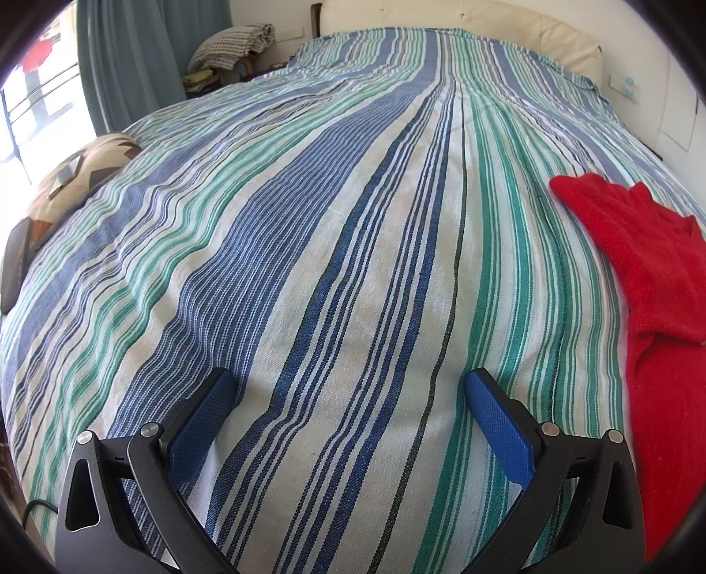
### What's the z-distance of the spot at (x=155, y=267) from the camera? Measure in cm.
Approximately 13.2cm.

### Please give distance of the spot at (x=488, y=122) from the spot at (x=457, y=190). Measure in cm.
About 20.4cm.

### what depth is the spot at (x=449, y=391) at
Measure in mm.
Somewhere near 84mm.

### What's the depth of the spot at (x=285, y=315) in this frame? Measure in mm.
Approximately 104mm.

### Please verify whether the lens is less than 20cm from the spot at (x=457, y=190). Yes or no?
yes

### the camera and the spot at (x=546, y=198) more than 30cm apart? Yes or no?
no

